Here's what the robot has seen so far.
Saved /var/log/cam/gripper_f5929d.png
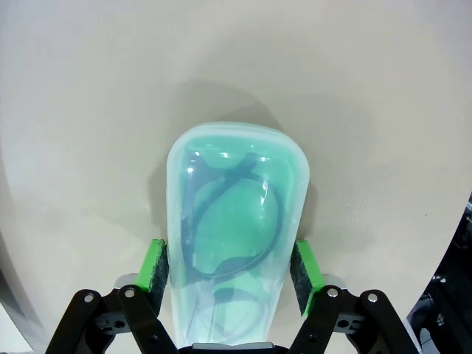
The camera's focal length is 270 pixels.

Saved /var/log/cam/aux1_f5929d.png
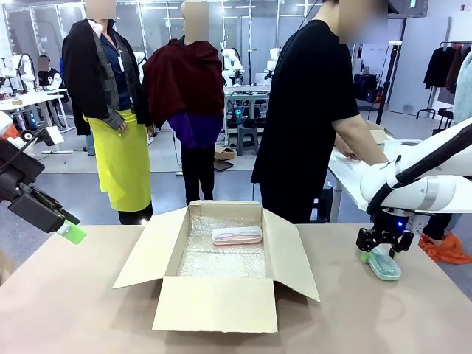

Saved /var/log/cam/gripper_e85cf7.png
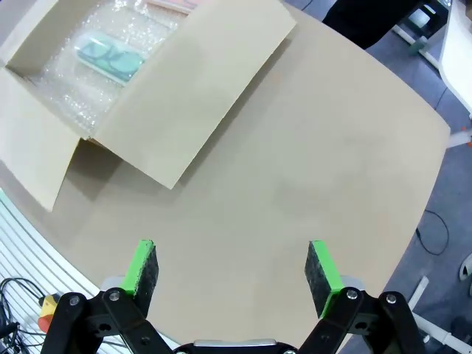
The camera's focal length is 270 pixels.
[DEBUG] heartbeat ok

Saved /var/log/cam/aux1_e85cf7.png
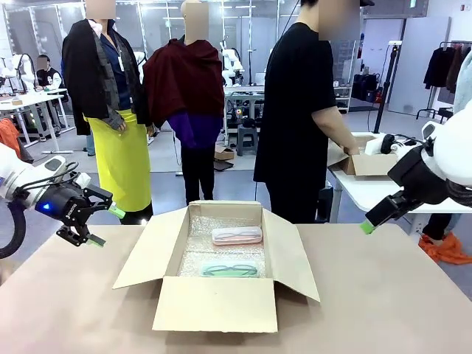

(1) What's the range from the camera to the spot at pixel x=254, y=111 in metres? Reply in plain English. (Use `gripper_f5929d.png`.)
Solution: Looks like 0.122 m.
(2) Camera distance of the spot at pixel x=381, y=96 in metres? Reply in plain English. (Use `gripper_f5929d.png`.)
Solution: Estimated at 0.116 m.
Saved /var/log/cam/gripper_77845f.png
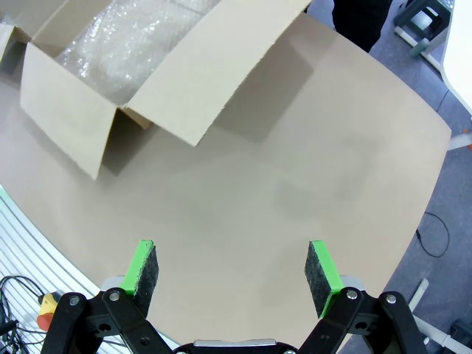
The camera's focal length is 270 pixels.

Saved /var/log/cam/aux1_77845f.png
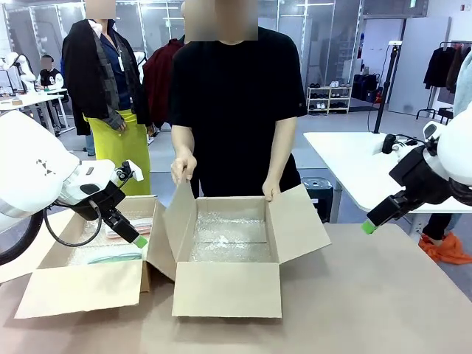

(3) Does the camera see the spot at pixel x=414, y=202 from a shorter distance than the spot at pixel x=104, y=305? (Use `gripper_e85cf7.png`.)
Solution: no
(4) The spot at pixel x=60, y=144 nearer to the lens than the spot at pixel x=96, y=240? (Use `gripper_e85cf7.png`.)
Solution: yes
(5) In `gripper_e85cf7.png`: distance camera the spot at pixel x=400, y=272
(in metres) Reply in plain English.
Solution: It's 1.189 m away.
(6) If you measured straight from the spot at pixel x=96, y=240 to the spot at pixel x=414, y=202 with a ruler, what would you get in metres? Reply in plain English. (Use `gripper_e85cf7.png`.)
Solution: roughly 0.536 m
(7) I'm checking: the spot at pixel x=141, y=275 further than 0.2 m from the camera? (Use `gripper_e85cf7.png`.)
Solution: no
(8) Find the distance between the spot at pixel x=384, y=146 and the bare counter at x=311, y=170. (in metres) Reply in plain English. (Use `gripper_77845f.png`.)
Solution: I'd say 0.143 m.
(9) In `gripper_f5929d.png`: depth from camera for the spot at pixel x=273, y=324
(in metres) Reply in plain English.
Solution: 0.185 m or so.
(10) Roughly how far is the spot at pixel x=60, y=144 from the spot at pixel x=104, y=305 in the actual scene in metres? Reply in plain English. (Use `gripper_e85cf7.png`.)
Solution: I'd say 0.283 m.
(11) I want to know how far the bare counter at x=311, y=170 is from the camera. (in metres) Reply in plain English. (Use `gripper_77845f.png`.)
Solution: Maybe 0.394 m.
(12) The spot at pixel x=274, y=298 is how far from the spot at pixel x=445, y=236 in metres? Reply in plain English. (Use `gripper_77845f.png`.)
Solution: 1.443 m
